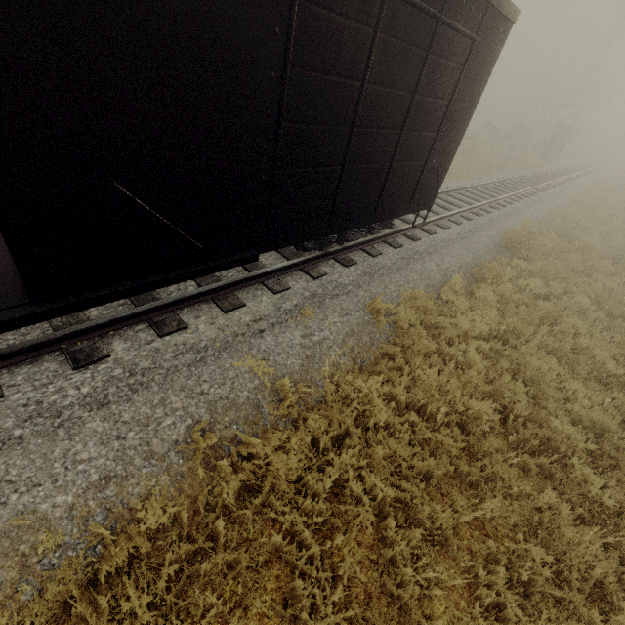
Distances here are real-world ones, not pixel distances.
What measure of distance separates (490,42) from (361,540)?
8119 mm

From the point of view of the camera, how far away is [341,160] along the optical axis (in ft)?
15.0

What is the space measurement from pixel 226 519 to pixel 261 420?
3.69 ft

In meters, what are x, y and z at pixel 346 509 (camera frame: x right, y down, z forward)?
(0.41, 2.39, 3.80)

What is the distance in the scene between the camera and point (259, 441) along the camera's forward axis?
12.0ft

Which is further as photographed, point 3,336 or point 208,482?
point 3,336

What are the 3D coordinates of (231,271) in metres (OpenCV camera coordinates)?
(-1.55, -0.78, 6.03)

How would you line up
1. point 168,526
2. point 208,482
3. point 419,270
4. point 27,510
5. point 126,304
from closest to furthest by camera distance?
point 27,510, point 168,526, point 208,482, point 126,304, point 419,270

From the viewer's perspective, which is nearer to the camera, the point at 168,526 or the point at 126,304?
the point at 168,526

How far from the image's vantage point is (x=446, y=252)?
9.26m

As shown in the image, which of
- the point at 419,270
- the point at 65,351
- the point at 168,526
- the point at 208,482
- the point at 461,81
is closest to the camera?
the point at 168,526

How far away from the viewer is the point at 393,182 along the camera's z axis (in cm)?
592

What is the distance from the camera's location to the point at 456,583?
3234 millimetres

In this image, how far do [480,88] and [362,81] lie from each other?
3.84 m

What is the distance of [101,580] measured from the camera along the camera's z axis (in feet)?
8.71

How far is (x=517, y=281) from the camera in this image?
30.1ft

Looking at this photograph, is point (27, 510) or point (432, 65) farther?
point (432, 65)

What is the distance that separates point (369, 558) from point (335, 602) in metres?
0.56

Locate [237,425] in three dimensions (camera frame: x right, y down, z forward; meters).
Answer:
(-0.95, 1.43, 3.96)

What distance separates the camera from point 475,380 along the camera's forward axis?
520 cm

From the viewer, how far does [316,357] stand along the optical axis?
5.02 metres
